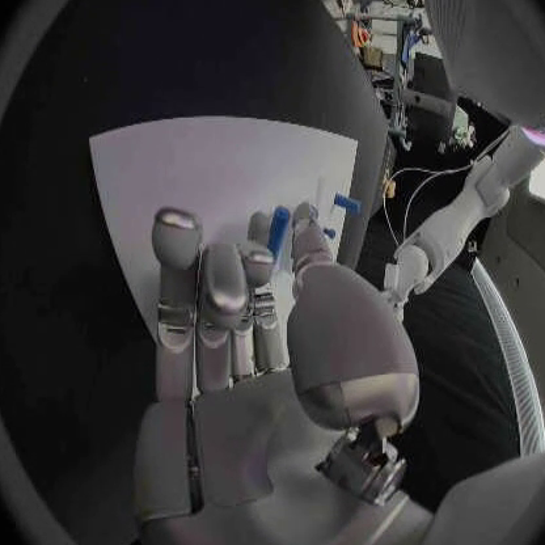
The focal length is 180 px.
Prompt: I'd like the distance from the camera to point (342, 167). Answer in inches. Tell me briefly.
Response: The camera sees point (342, 167) at a depth of 10.8 inches.

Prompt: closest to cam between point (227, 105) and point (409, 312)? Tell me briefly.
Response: Depth-wise, of point (227, 105) and point (409, 312), the nearer is point (227, 105).

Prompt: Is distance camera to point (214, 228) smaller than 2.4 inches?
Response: no

